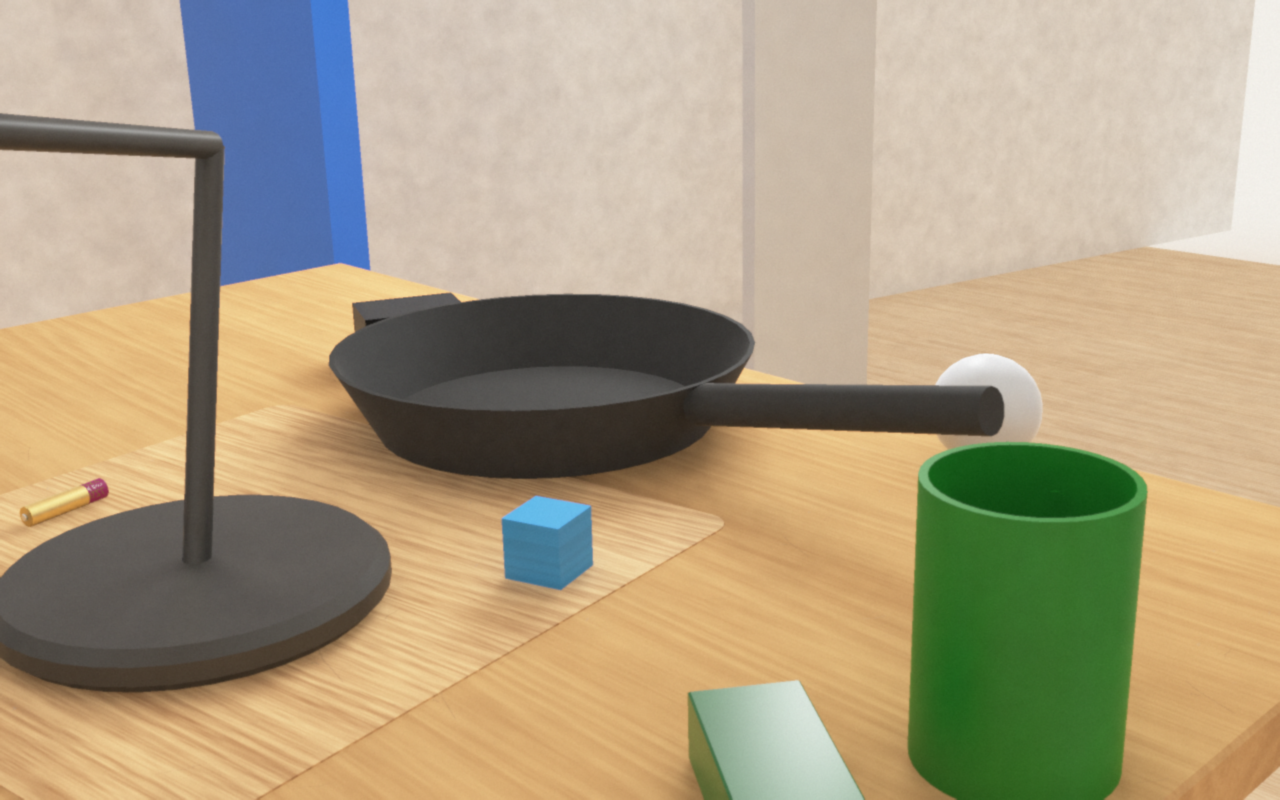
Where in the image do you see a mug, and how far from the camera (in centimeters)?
(1023, 620), 42.6 centimeters

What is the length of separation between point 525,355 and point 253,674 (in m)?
0.40

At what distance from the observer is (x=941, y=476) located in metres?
0.47

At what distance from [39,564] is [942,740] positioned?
0.38m

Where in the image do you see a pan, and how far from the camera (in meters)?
(598, 369), 0.903 meters

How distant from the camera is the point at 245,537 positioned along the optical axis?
0.62 metres

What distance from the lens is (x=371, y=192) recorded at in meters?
3.55

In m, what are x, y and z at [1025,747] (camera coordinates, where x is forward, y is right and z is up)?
(0.439, 0.119, -0.107)

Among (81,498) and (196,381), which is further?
(81,498)

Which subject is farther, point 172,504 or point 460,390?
point 460,390

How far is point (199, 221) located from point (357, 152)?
1689 mm

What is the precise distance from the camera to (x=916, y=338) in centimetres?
406.9

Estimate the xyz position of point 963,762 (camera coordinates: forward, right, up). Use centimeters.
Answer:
(45.0, 10.2, -11.4)

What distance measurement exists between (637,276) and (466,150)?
64.5 centimetres

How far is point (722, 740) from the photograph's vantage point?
0.44 m

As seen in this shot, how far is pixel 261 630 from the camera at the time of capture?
0.54m

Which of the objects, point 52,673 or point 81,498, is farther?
point 81,498

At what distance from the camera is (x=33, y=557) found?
1.995 ft

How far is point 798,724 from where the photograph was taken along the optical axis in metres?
0.45
